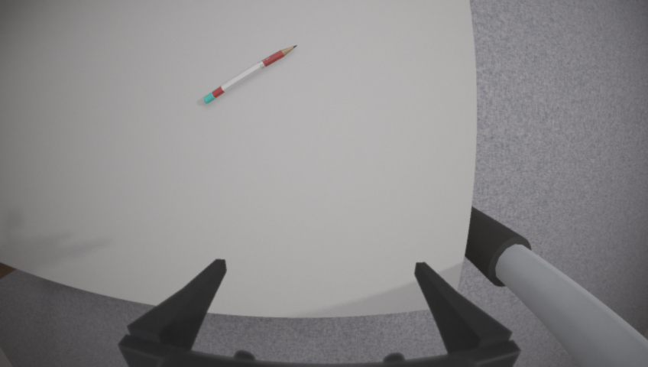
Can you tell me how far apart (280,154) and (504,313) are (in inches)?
64.60

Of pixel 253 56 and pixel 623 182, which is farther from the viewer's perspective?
pixel 623 182

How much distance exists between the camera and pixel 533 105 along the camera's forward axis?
3.434 ft

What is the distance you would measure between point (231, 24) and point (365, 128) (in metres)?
0.221

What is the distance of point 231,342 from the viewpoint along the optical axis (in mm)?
1274

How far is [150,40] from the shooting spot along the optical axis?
30.9 cm

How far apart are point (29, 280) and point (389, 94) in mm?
2671

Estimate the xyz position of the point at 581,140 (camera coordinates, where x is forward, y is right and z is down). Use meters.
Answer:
(1.081, 1.409, -0.237)

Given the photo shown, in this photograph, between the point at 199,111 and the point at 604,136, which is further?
the point at 604,136

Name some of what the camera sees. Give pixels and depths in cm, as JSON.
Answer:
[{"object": "pencil", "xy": [247, 74], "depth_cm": 31.6}]

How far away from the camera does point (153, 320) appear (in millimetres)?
65

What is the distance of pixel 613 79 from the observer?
1.001 m

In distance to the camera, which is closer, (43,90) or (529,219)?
(43,90)

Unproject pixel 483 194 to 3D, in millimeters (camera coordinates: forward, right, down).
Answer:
(1130, 715, 50)

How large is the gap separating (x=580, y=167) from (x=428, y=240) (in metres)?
1.486

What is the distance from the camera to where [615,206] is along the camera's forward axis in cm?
117.2

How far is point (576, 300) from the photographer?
0.652 ft

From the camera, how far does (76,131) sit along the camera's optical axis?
33.1 centimetres
